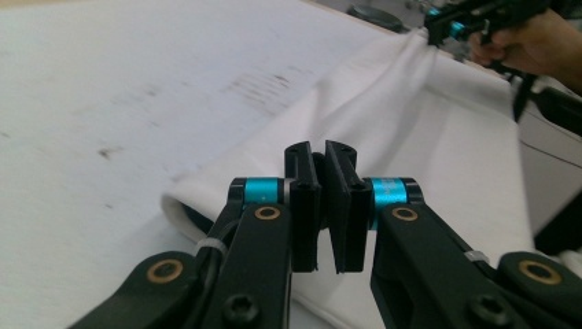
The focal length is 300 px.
the spot at (x=51, y=129) distance from lens - 189mm
the spot at (x=555, y=47) distance from lens - 329mm
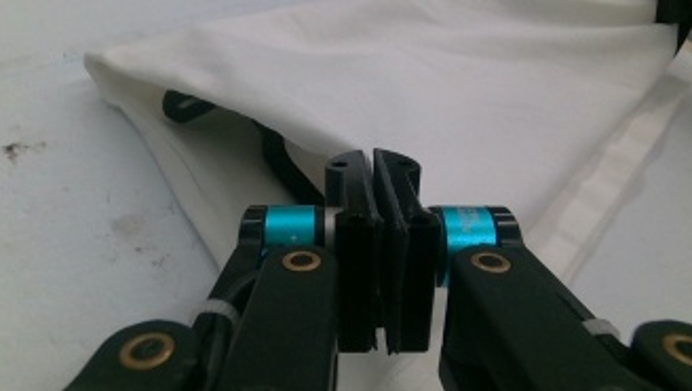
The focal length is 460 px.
the spot at (x=17, y=32) distance from lens - 191mm
the spot at (x=363, y=58) distance from lens - 244mm
